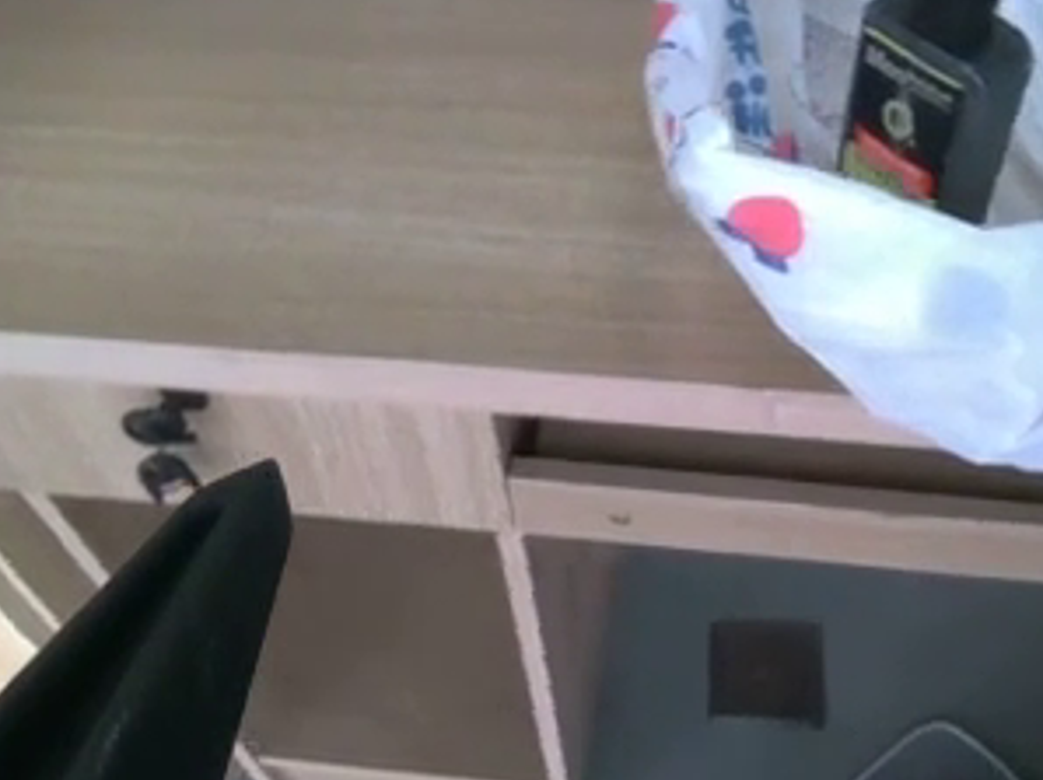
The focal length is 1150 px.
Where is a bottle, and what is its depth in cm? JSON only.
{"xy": [946, 61], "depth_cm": 42.3}
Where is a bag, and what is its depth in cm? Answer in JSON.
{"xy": [999, 330], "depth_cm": 39.2}
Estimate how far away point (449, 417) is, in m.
0.523
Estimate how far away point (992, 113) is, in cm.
43.2
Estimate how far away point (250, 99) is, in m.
0.561
